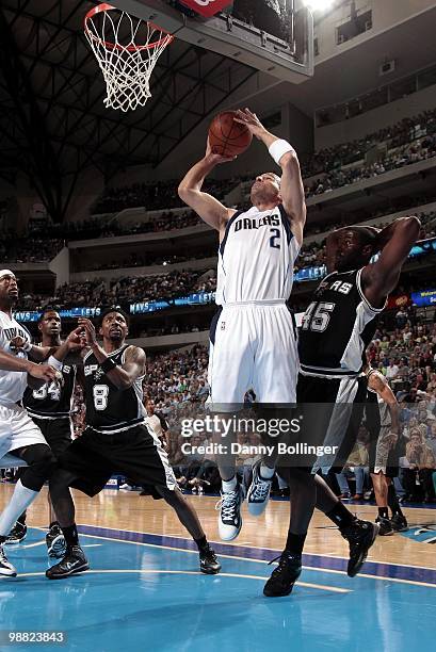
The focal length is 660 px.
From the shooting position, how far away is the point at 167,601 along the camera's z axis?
4129 mm

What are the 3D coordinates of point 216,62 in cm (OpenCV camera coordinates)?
(-5, -1203, 3011)

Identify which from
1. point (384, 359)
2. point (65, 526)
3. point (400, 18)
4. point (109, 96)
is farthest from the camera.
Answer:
point (400, 18)

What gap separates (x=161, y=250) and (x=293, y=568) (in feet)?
105

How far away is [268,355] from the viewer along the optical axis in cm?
388

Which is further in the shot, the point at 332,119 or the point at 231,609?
the point at 332,119

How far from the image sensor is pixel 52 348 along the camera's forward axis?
5766 millimetres

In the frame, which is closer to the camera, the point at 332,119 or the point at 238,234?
the point at 238,234

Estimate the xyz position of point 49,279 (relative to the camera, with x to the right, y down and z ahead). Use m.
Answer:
(-9.31, -2.56, 36.50)

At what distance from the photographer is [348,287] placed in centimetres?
425

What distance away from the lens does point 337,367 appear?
4.19 m

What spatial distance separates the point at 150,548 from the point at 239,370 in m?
3.28

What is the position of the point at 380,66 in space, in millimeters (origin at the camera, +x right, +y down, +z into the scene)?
(6572, -10528, 26781)

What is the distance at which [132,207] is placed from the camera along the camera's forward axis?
35906mm

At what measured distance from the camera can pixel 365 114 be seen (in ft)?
95.9

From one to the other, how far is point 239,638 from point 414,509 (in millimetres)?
7018

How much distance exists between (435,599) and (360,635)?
3.34ft

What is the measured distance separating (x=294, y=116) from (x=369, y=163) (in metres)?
5.72

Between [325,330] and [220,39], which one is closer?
[325,330]

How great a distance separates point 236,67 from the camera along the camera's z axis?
3059cm

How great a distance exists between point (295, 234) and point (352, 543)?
203cm

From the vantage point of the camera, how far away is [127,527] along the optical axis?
320 inches

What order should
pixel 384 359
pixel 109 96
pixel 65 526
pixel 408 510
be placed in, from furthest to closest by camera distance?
1. pixel 384 359
2. pixel 109 96
3. pixel 408 510
4. pixel 65 526
